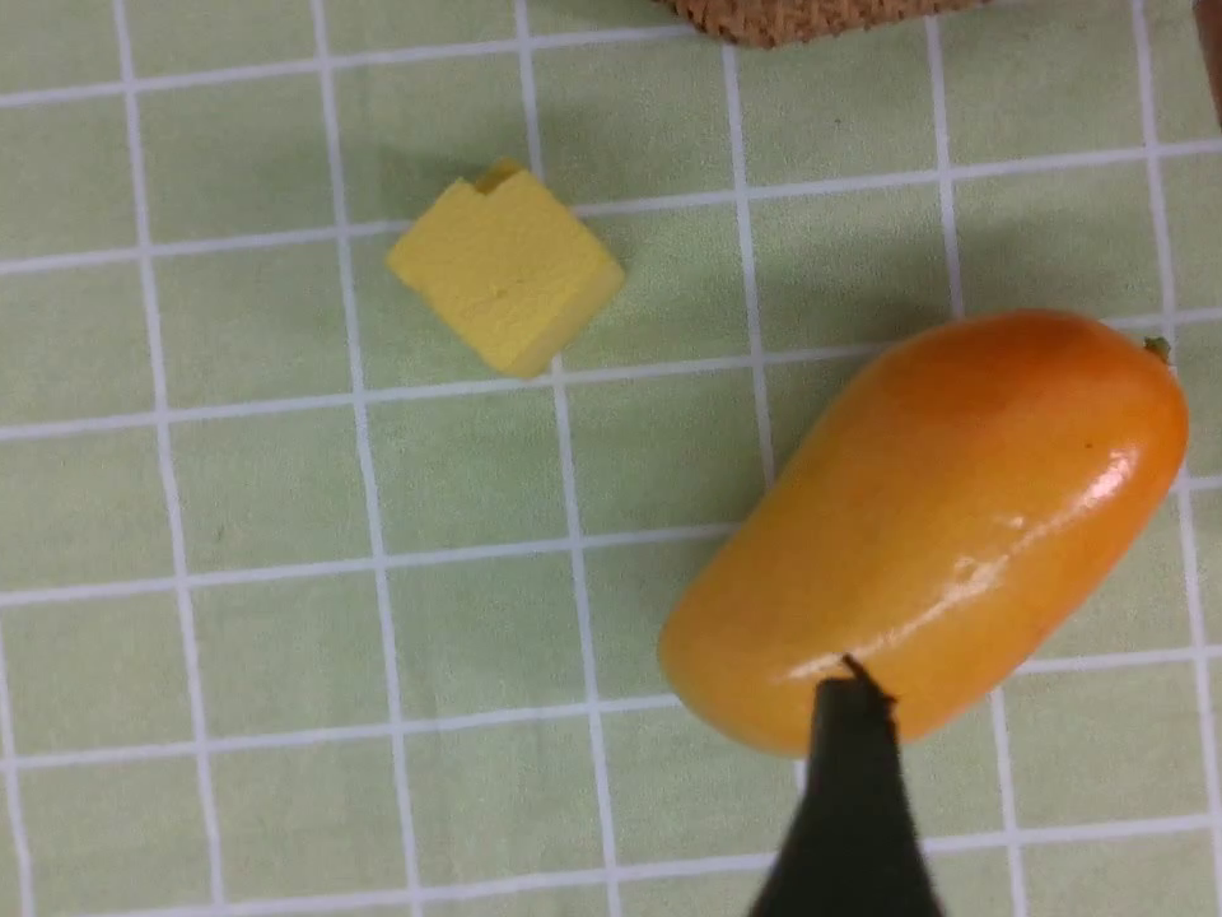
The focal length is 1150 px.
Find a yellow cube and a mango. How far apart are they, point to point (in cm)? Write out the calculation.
Yellow cube: pixel (507, 268), depth ≈ 24.2 cm
Mango: pixel (922, 524), depth ≈ 22.1 cm
Gap across the image ≈ 9.9 cm
Depth gap = 24.2 − 22.1 = 2.1 cm
Straight-line distance = √(gap across the image² + depth gap²) = √(9.9² + 2.1²) = 10.1 cm
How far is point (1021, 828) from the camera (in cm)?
27.6
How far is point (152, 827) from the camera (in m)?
0.282
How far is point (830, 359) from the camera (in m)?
0.274
